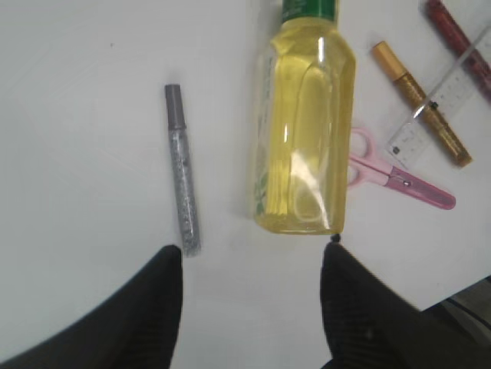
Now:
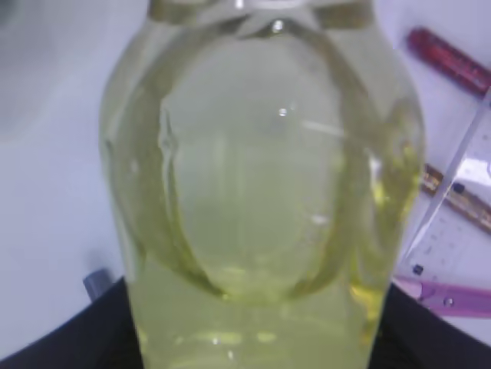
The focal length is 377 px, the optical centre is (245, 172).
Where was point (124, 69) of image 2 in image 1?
out of view
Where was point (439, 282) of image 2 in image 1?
[405, 164]
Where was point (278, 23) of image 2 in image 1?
out of view
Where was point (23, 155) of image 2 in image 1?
out of view
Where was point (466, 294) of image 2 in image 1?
[419, 178]
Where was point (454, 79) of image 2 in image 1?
[446, 36]
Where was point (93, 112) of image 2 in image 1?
out of view
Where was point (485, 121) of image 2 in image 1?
[458, 68]
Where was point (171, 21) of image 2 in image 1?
out of view
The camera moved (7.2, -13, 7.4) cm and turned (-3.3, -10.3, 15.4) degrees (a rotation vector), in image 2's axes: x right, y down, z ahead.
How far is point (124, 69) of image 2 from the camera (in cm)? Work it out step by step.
Match in image 1: out of view, so can't triangulate
Estimated depth ~ 21.4 cm
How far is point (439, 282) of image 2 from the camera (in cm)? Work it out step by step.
Match in image 1: (405, 164)
Lens distortion: small
Corrected for the turn = (405, 164) rotated by (3.3, 10.3, -15.4) degrees = (481, 84)
Disparity in y = 84 - 282 = -198 px
Pixels from centre = 84 - 172 = -88 px
Depth = (focal length * move down - pixels from centre * move ahead) / disparity = (377 * (-13) - (-88) * 7.4) / (-198) = (-4901 - (-651.2)) / (-198) = -4249.8 / (-198) = 21.5 cm
